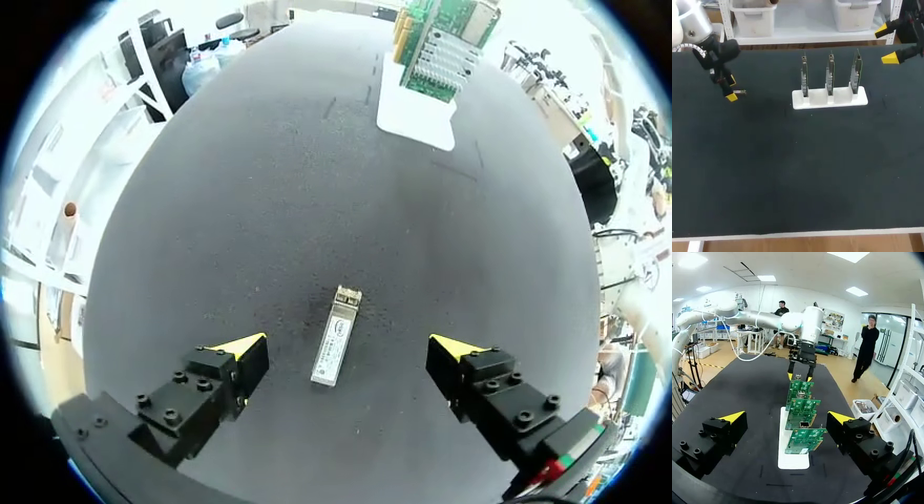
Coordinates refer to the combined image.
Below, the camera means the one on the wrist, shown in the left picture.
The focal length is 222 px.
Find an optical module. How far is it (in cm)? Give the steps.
Location: (338, 336)
Edge pixels: (323, 332), (349, 340)
Apparent size = √((349 - 323)² + (340 - 332)²) = 27 px
Real size ≈ 1.4 cm
Depth = focal length × real size / apparent size = 222 × 1.4 / 27 = 11.5 cm
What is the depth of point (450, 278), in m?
0.143
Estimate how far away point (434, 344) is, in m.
0.096
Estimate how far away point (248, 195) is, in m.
0.139
